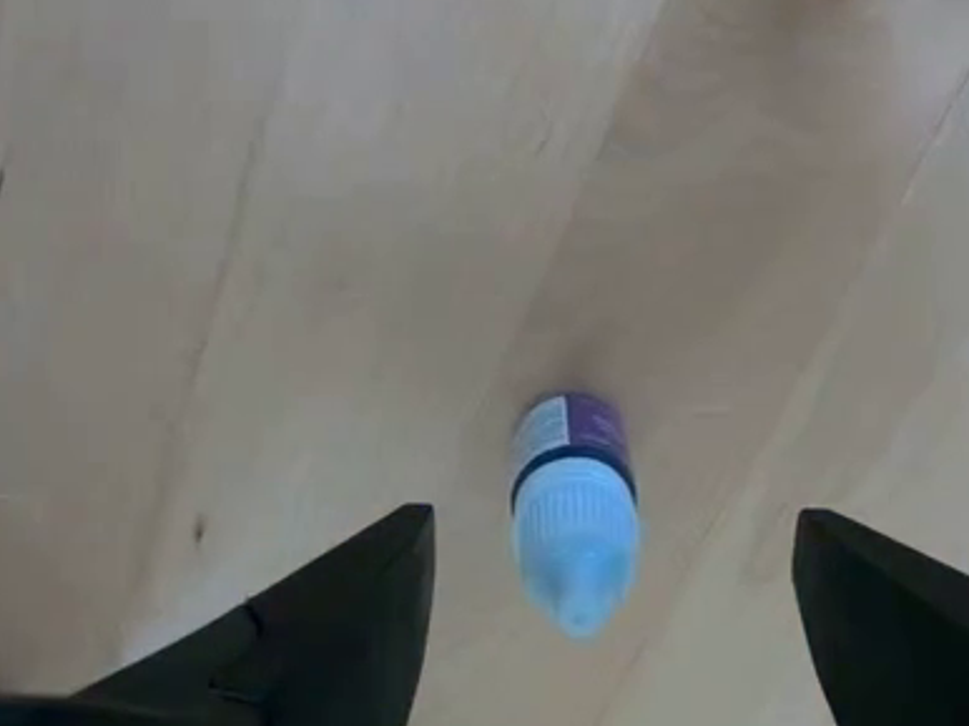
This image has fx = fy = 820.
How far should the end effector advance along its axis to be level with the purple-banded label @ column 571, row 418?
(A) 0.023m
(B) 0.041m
A
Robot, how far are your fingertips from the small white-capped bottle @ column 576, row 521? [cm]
0.6cm.
